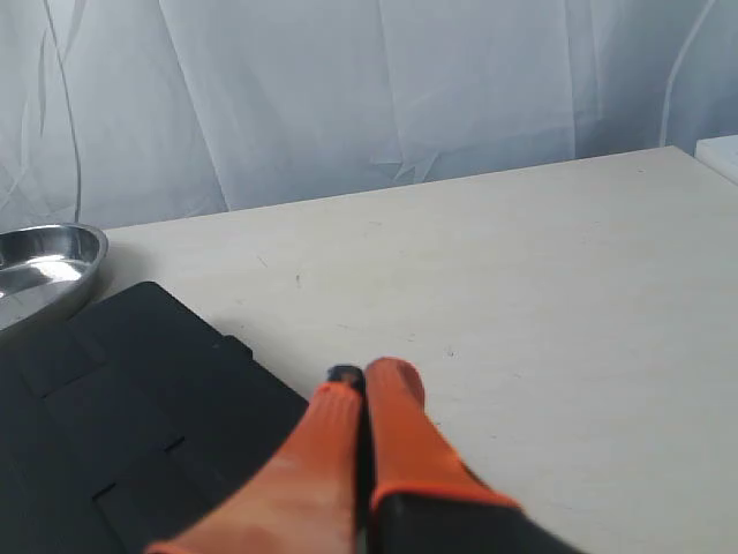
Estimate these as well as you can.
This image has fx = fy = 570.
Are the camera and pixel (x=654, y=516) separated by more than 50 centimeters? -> no
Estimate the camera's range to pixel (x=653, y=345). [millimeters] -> Depth: 400 millimeters.
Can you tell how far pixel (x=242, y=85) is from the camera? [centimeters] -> About 71.4 centimeters.
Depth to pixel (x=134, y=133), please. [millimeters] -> The camera is 749 millimeters from pixel (x=134, y=133).
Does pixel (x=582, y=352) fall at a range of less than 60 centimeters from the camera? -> yes
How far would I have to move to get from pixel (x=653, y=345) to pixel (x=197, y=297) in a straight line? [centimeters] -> It comes to 38.7 centimeters.
